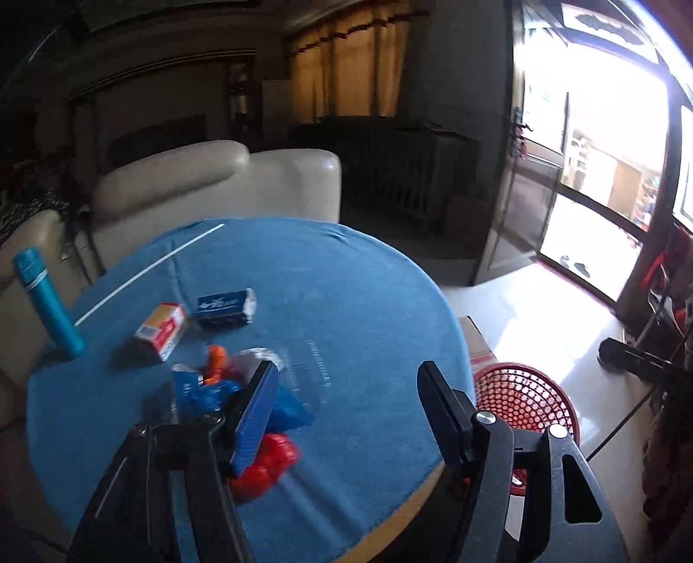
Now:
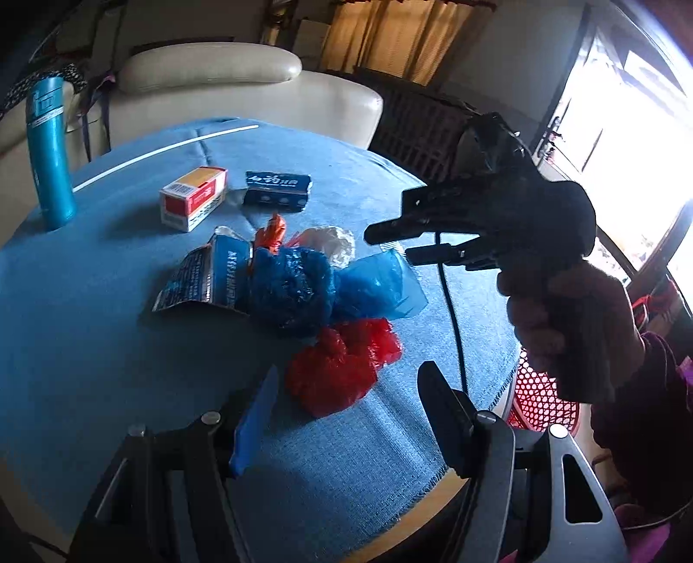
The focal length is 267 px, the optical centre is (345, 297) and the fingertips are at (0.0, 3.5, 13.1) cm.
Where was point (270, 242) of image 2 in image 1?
[212, 371]
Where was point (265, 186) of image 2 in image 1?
[210, 313]
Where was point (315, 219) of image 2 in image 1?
[258, 330]
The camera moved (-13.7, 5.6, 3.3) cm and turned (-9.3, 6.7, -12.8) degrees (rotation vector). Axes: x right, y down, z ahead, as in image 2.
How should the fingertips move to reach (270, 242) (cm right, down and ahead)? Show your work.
In image 1: (212, 371)
Lens distortion: too large to triangulate
Depth by eye ≈ 24.3 cm
Right of the camera ≈ -7.1 cm
Down from the camera ≈ -5.2 cm
Offset = (right, down, depth) − fingertips = (-7.1, -5.2, 24.3) − (0.0, 3.5, 13.1) = (-7.1, -8.7, 11.2) cm
Between the fingers? no
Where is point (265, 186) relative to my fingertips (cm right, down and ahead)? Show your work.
In image 1: (210, 313)
Lens distortion: too large to triangulate
Depth by eye ≈ 30.1 cm
Right of the camera ≈ -10.1 cm
Down from the camera ≈ -13.9 cm
Offset = (right, down, depth) − fingertips = (-10.1, -13.9, 30.1) − (0.0, 3.5, 13.1) = (-10.1, -17.4, 17.0) cm
Between the fingers? no
